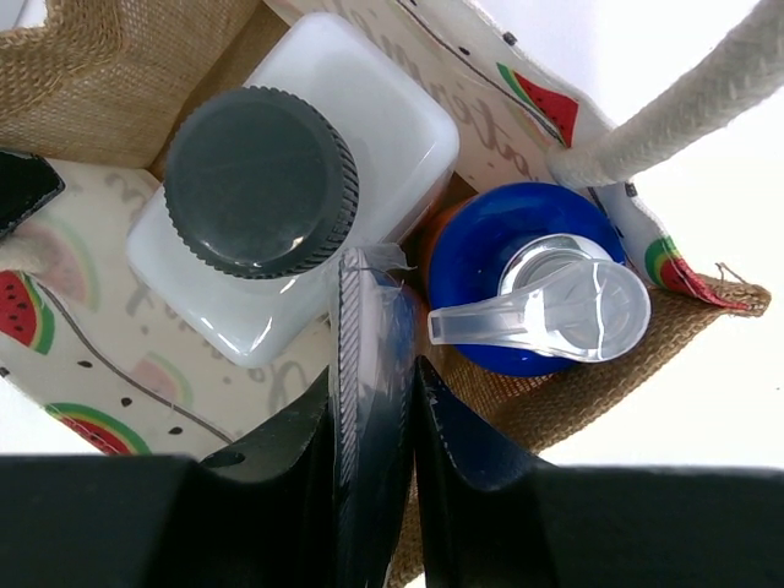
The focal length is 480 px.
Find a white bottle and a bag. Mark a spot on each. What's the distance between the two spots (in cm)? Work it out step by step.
White bottle: pixel (257, 219), depth ≈ 8.6 cm
Bag: pixel (102, 82), depth ≈ 14.7 cm
Difference in the image plane ≈ 8.4 cm
Depth difference = 14.7 − 8.6 = 6.1 cm
Total distance = √(difference in the image plane² + depth difference²) = √(8.4² + 6.1²) = 10.4 cm
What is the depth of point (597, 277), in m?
0.09
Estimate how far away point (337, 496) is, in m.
0.08
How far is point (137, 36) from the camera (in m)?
0.14
